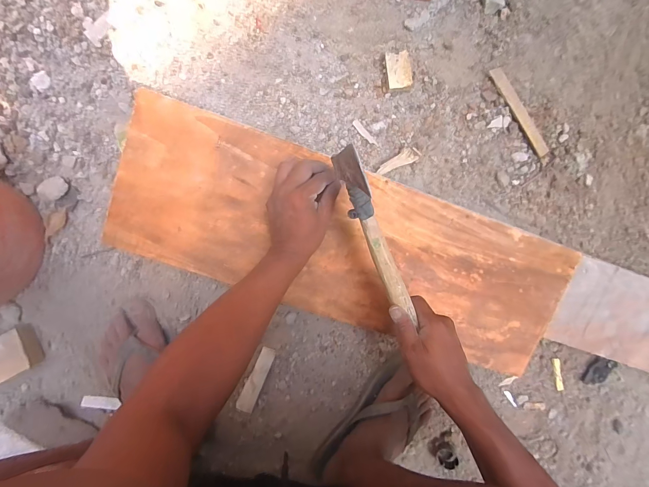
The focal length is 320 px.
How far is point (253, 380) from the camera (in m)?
0.52
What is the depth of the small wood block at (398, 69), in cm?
51.3
